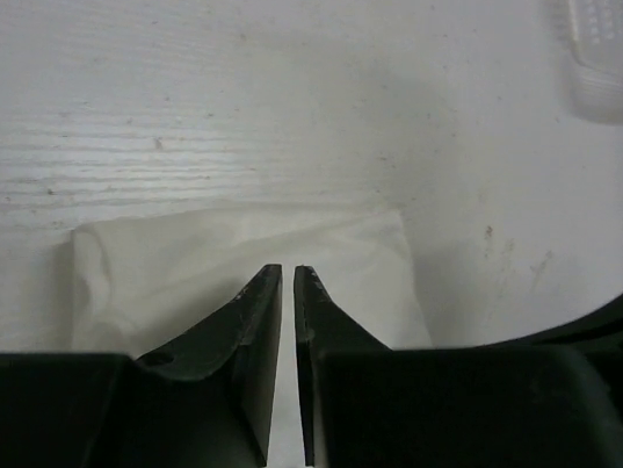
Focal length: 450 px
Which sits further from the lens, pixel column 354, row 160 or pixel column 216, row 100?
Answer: When pixel column 216, row 100 and pixel column 354, row 160 are compared by camera distance, the farther is pixel column 354, row 160.
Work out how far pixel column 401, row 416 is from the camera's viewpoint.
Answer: From the viewpoint of this photo, pixel column 401, row 416 is 0.03 meters away.
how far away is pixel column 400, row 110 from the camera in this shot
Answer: Seen from the camera, pixel column 400, row 110 lies at a depth of 0.27 meters.
